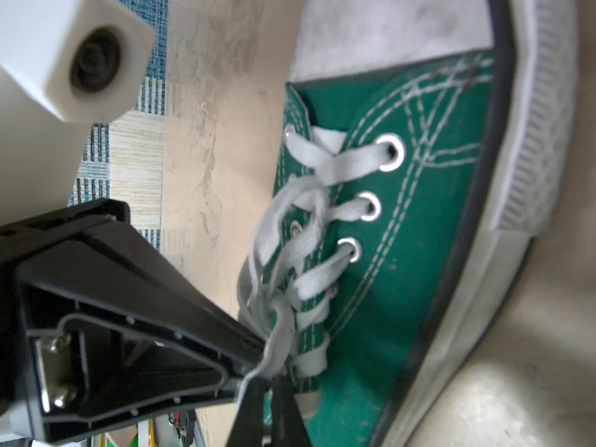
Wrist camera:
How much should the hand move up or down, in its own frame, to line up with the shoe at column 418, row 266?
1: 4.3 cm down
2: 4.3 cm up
2
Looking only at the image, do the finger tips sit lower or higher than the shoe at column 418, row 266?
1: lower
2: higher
1
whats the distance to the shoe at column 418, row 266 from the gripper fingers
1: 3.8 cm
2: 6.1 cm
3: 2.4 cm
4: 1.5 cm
2
